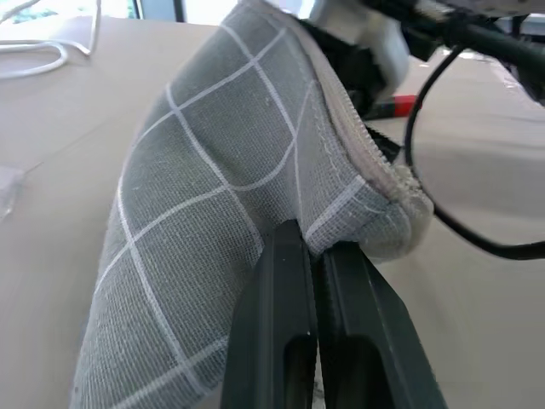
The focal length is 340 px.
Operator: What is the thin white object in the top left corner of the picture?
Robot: A white cable or cord
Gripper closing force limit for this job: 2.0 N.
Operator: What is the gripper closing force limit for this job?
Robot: 2.0 N
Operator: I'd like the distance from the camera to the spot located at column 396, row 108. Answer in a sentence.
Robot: The spot located at column 396, row 108 sits about 11.4 inches away.
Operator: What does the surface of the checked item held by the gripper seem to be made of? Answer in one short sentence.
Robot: It seems to be made of woven fabric.
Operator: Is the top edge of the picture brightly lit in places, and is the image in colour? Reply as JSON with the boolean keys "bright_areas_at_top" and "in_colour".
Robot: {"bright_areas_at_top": true, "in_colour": true}
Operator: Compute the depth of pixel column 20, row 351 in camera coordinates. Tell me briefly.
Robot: Around 4.7 inches.
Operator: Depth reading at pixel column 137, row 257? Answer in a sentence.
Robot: Pixel column 137, row 257 sits about 3.7 inches away.
